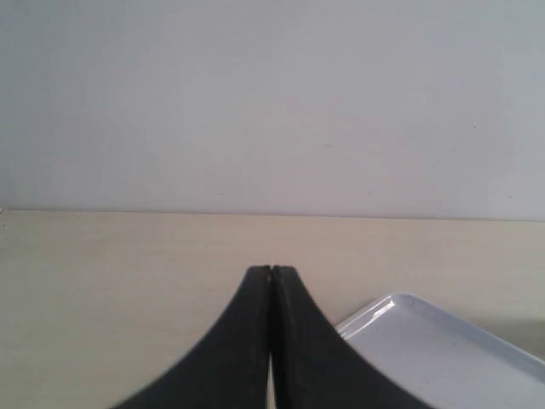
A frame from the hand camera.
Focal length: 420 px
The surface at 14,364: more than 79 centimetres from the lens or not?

no

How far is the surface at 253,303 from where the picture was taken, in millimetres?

93 millimetres

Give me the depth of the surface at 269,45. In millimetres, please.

589 millimetres

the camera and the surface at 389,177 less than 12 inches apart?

no

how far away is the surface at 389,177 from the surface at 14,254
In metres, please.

0.557 metres

